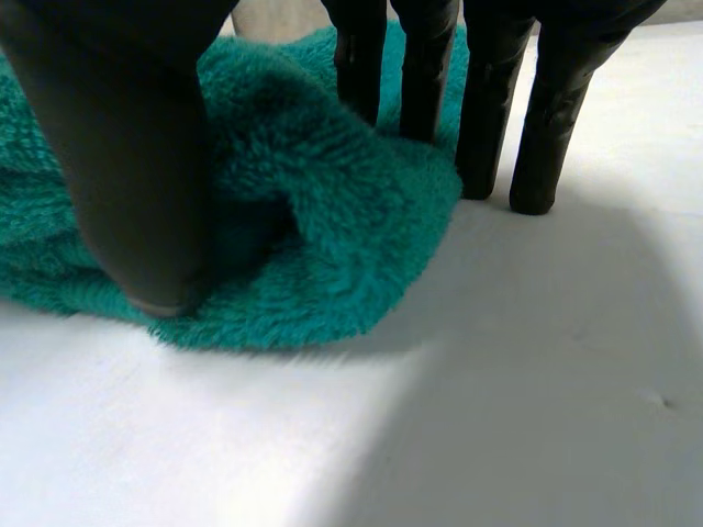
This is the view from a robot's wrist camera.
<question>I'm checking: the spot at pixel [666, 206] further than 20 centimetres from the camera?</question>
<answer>No.</answer>
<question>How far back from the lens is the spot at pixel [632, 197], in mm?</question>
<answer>140</answer>
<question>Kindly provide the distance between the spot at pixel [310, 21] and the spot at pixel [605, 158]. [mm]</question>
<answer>726</answer>
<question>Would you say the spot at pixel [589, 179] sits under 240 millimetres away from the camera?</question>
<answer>Yes.</answer>
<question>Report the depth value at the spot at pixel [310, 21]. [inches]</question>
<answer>30.0</answer>
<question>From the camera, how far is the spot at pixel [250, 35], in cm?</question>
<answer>84.7</answer>
